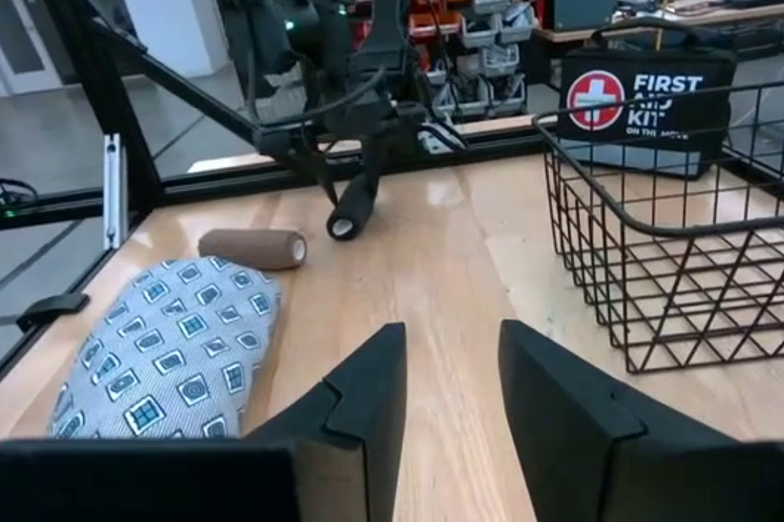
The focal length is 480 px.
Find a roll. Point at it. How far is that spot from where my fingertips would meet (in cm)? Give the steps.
Where the fingertips would meet: pixel (451, 342), depth ≈ 10.9 cm
Roll: pixel (259, 249), depth ≈ 46.0 cm
Forward = object depth - fingertip depth = 46.0 - 10.9 = 35.1 cm
Right of the fingertips ≈ -15.0 cm
Down from the fingertips ≈ -3.0 cm
Total distance = √(forward² + right² + down²) = √(35.1² + (-15.0)² + (-3.0)²) = 38.3 cm
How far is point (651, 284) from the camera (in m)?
0.382
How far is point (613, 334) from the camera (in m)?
0.334
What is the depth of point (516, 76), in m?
2.105
